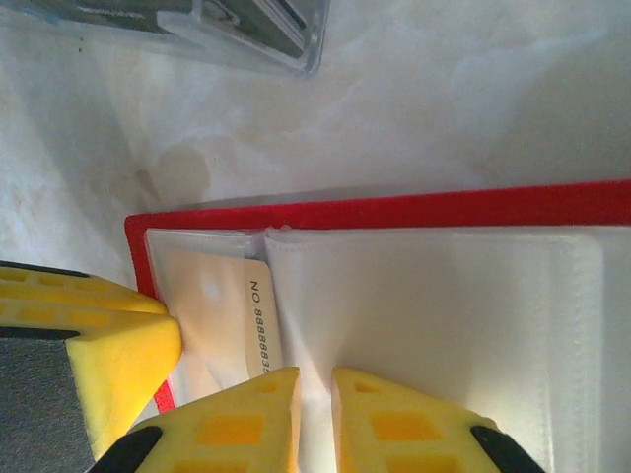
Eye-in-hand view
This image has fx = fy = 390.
left or right of the gripper, the pale numbered card seen at (258, 325)?
(A) right (B) left
=> B
How much reach is still needed along the approach axis to get level with the pale numbered card seen at (258, 325)?
=> 1.4 cm.
